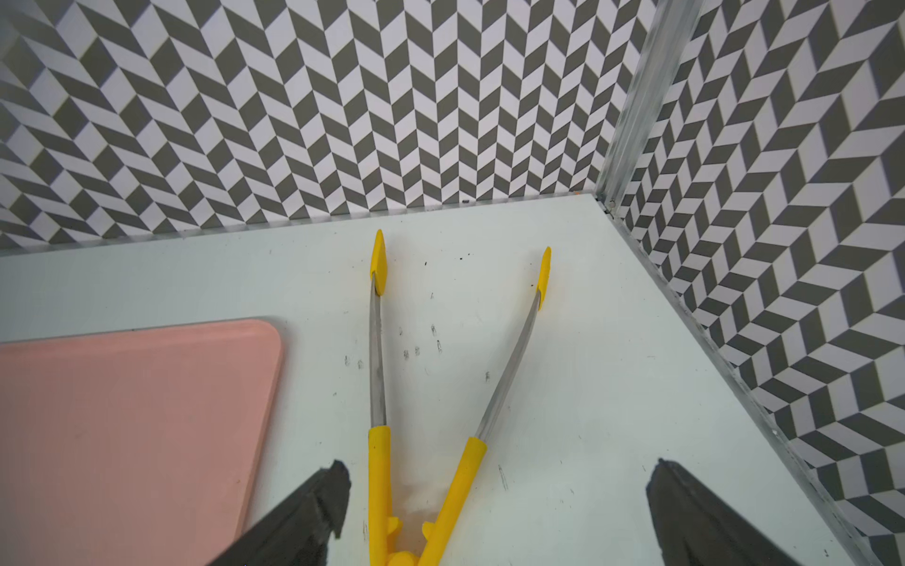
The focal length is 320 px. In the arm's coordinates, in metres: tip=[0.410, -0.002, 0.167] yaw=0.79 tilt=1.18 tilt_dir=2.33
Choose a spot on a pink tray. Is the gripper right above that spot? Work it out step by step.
Pink tray: pixel (133, 415)
Spot straight below the gripper: (462, 539)
Gap right in the image: about -0.258 m
Gap up in the image: about 0.070 m
Image right, in the arm's axes = (cos(yaw), sin(yaw)) = (cos(0.79), sin(0.79)) = (0.704, 0.710)
Image up, in the arm's axes = (-sin(yaw), cos(yaw)) = (-0.710, 0.704)
Move = gap right * image right + gap up * image up = -0.258 * (0.704, 0.710) + 0.070 * (-0.710, 0.704) = (-0.231, -0.134) m
Target = tip + move = (0.410, -0.002) + (-0.231, -0.134) = (0.179, -0.136) m
Length of the move = sqrt((-0.231)^2 + (-0.134)^2) = 0.267 m
Lined up (within 0.02 m)? 0.267 >= 0.02, so no
